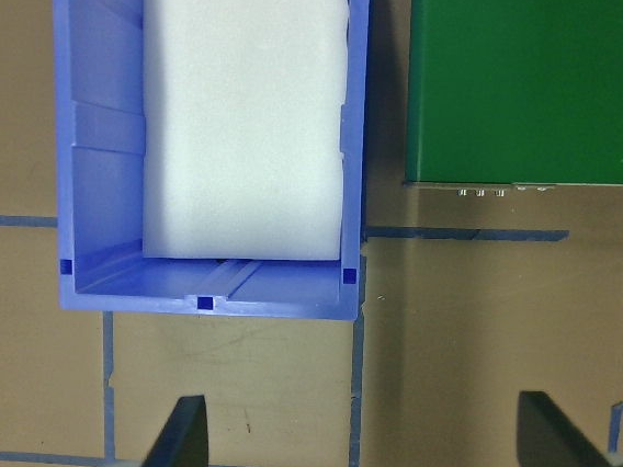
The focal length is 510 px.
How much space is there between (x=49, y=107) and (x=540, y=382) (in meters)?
0.523

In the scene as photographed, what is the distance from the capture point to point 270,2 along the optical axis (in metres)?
0.419

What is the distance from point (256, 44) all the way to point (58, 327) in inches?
13.05

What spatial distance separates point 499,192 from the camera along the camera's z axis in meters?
0.387

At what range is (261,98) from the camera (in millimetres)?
428

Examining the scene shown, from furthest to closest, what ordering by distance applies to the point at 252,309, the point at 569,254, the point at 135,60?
the point at 569,254 > the point at 135,60 > the point at 252,309

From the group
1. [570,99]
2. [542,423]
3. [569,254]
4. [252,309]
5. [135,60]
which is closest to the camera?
[542,423]

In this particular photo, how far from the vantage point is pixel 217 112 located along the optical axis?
0.432 meters

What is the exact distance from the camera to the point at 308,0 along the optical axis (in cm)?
41.6

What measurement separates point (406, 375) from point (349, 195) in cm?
22.6

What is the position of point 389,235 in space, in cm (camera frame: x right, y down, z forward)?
(7.2, 0.1, 46.4)

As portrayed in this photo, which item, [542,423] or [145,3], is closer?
[542,423]

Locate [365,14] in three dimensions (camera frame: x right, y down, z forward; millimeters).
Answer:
(34, -135, 311)

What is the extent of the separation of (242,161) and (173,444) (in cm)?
33.7

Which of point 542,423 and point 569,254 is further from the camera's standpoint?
point 569,254

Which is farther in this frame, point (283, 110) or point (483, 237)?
point (483, 237)

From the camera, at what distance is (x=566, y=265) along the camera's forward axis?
0.453 metres

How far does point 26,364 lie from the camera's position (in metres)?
0.512

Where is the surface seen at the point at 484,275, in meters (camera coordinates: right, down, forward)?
(0.157, 0.038, 0.461)

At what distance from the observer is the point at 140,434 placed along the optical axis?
0.510 m

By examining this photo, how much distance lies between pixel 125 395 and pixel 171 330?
3.25 inches

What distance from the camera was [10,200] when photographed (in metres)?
0.492

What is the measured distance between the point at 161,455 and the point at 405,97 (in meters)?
0.393
